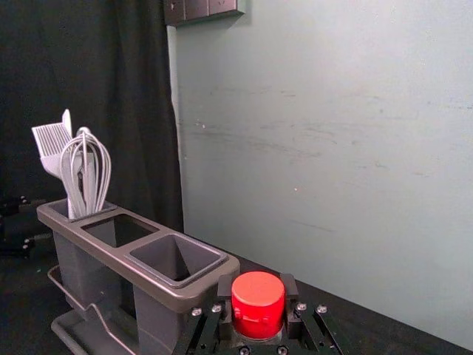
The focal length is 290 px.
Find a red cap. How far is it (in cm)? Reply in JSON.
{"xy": [258, 303], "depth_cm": 12.7}
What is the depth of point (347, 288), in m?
0.714
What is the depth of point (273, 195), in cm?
78.6
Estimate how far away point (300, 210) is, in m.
0.747
